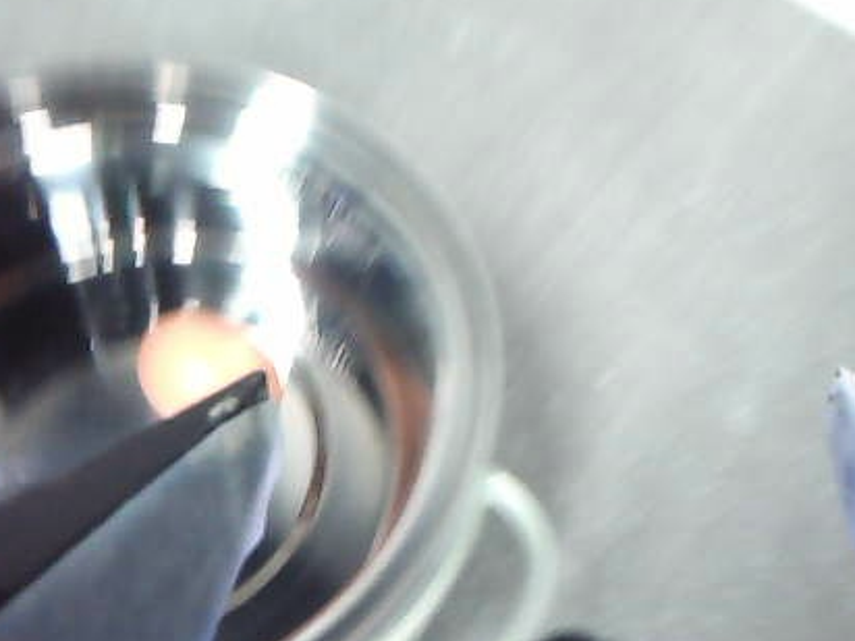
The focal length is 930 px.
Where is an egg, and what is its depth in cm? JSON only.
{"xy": [187, 359], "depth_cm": 38.3}
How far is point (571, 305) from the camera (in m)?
0.499
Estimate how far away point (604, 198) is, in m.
0.546
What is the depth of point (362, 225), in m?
0.343
